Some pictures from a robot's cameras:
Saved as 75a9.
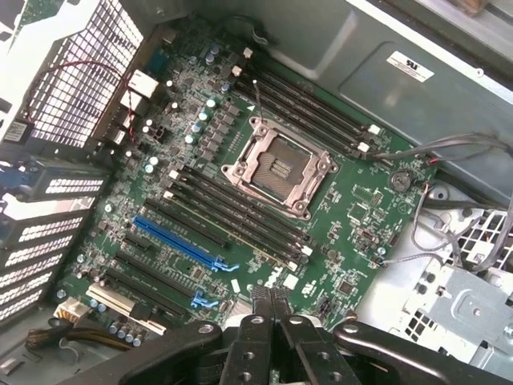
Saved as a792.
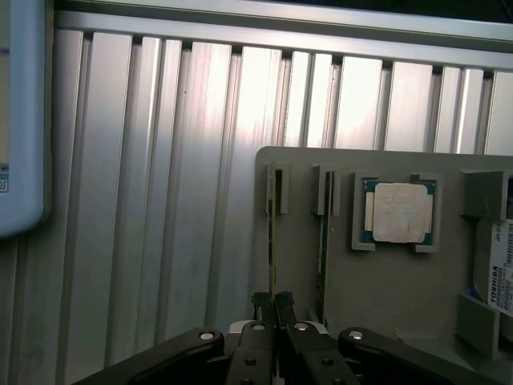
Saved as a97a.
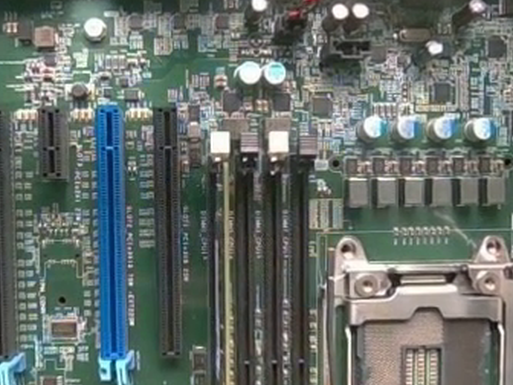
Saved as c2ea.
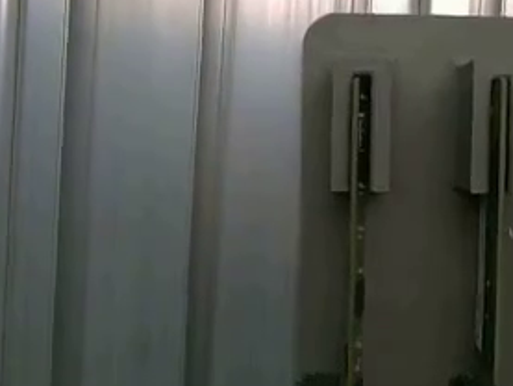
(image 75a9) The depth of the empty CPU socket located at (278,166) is thirty-two centimetres.
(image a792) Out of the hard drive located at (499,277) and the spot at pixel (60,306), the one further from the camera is the spot at pixel (60,306).
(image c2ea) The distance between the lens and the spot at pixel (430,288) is twenty-one centimetres.
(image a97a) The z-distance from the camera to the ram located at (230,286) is twenty-two centimetres.
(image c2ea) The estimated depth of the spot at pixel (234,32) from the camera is twenty-two centimetres.
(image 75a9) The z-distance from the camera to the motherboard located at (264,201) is thirty-two centimetres.
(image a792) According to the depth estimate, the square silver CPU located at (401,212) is twenty-three centimetres from the camera.
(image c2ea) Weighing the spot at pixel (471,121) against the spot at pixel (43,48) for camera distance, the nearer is the spot at pixel (471,121).
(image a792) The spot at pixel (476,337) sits twenty-two centimetres from the camera.
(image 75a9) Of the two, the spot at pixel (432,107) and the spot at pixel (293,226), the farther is the spot at pixel (293,226).
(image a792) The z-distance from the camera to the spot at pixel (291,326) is eleven centimetres.
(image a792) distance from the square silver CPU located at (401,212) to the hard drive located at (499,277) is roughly seven centimetres
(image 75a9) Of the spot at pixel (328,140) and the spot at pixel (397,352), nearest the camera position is the spot at pixel (397,352).
